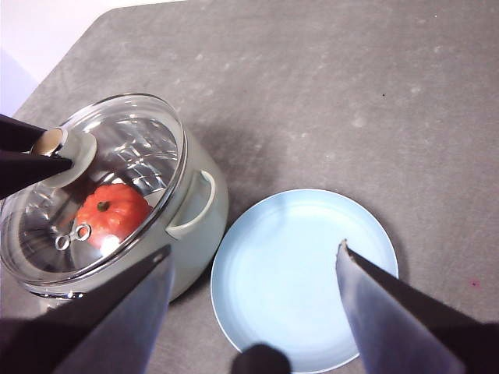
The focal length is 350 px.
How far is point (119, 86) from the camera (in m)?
0.732
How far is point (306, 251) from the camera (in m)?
0.404
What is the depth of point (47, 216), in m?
0.421
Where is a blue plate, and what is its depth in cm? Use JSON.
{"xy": [304, 268], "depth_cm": 39.5}
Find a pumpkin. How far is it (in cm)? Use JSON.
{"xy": [112, 211], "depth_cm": 39.6}
